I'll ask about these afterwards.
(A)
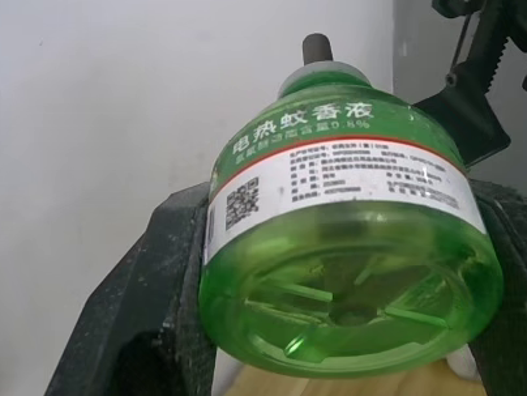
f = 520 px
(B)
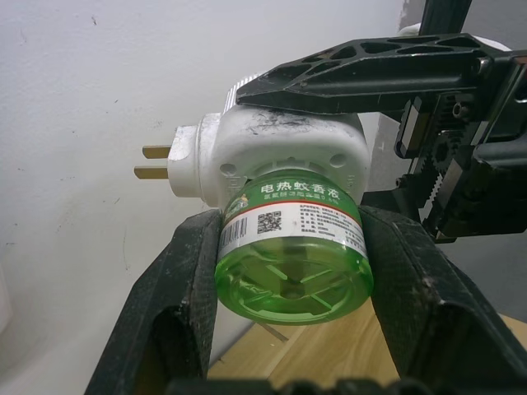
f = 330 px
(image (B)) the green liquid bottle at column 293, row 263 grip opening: 1.4 inches.
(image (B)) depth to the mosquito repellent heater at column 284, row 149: 3.6 inches.
